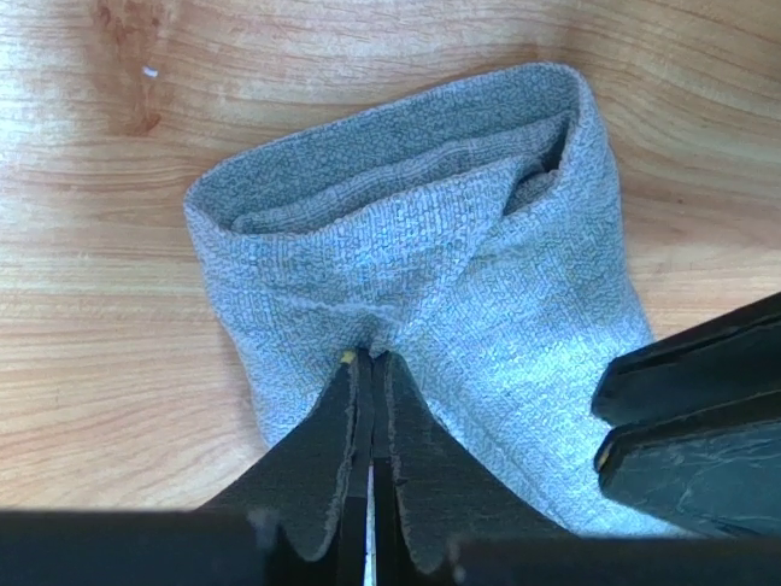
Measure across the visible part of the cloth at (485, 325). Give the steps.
Real span ≈ 8.6 cm
Endpoints: (250, 382), (632, 290)
Apparent span = √((632 - 250)² + (382 - 290)²) = 393 px
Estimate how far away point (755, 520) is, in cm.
12.9
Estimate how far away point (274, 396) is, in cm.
16.2
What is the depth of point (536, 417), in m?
0.176
